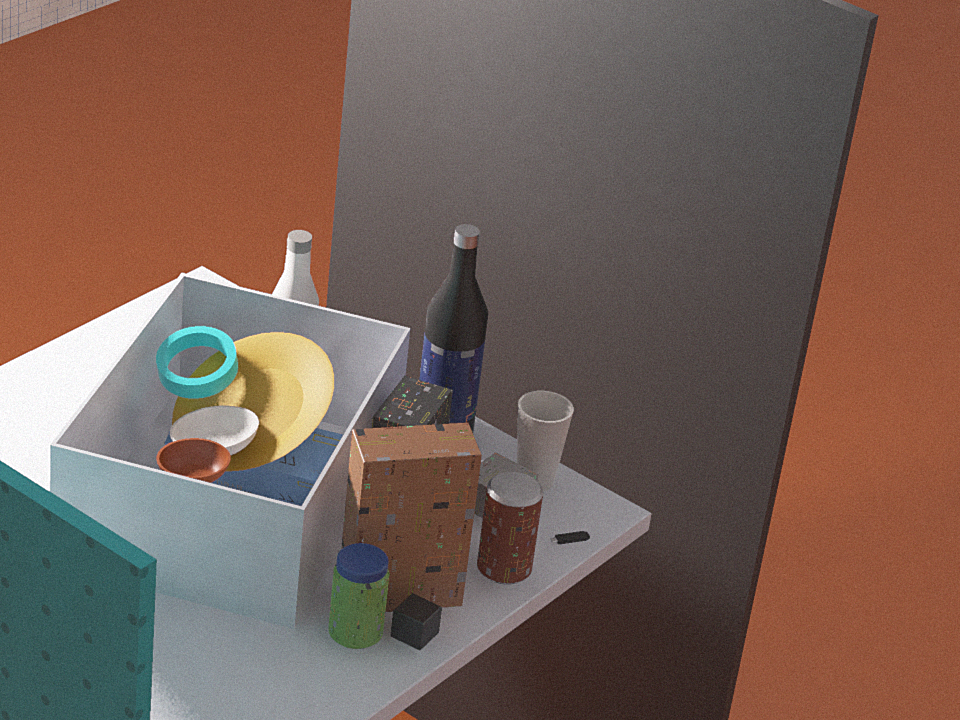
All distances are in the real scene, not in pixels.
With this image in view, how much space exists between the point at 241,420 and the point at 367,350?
8.20 inches

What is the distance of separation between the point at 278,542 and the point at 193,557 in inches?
4.38

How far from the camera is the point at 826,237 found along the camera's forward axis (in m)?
3.076

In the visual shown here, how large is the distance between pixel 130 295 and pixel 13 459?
6.408ft

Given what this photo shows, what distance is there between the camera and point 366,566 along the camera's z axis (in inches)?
106.55

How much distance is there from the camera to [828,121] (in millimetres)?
2998

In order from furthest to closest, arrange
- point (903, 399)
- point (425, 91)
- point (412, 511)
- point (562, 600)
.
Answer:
1. point (903, 399)
2. point (562, 600)
3. point (425, 91)
4. point (412, 511)

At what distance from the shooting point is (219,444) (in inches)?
111.16

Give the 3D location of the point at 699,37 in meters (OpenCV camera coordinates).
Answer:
(0.276, -0.405, 3.074)

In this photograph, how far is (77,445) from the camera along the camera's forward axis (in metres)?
2.811

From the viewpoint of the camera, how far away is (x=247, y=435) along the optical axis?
2.894m

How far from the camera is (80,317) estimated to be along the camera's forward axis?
4.832 metres

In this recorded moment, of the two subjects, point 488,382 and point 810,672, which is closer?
point 488,382

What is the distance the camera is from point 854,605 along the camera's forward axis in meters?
4.325

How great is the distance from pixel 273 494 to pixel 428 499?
0.282 metres

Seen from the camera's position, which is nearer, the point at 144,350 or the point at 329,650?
the point at 329,650

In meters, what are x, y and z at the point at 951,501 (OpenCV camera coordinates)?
(0.890, 0.267, 4.621)
